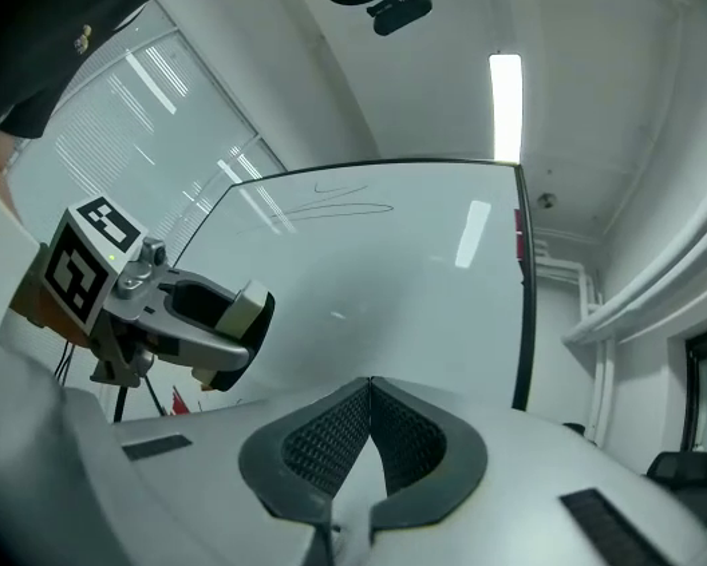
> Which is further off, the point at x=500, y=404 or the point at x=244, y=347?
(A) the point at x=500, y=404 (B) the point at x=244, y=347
A
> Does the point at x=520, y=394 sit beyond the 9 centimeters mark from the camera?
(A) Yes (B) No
A
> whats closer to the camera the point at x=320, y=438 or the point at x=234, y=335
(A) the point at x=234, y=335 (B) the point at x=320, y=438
B
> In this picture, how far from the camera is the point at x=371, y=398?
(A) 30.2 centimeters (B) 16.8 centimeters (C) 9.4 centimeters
C
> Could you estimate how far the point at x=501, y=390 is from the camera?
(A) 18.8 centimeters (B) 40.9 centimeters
A
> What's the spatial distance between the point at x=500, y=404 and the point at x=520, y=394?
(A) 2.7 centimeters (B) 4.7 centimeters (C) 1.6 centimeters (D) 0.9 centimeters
A
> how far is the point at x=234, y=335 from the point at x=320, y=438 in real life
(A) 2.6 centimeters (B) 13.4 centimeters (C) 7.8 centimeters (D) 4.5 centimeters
B
